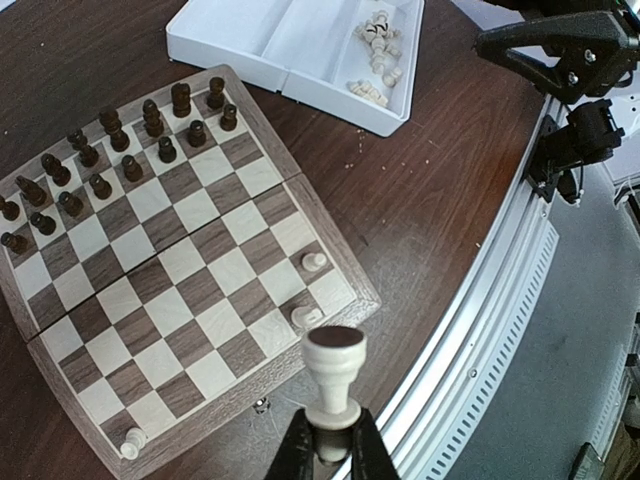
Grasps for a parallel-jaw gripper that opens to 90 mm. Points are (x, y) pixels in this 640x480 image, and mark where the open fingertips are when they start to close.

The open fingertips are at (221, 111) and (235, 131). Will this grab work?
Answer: Yes

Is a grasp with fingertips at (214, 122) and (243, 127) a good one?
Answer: Yes

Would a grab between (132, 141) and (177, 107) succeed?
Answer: No

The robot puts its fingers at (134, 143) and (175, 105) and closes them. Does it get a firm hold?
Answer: No

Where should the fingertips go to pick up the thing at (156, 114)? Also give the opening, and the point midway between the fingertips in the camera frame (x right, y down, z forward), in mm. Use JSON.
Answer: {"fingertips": [[141, 114], [167, 134]], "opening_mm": 33, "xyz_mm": [-151, -108, 250]}

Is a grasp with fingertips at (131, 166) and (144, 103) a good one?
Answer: No

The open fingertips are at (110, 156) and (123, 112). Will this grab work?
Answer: Yes

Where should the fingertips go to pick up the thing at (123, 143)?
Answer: [[111, 161], [121, 107]]

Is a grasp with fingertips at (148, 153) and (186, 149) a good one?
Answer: Yes

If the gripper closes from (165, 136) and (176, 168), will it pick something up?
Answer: Yes

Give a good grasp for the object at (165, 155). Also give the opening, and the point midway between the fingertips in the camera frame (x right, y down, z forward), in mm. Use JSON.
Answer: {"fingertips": [[147, 156], [187, 151]], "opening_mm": 35, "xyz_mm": [-137, -80, 254]}

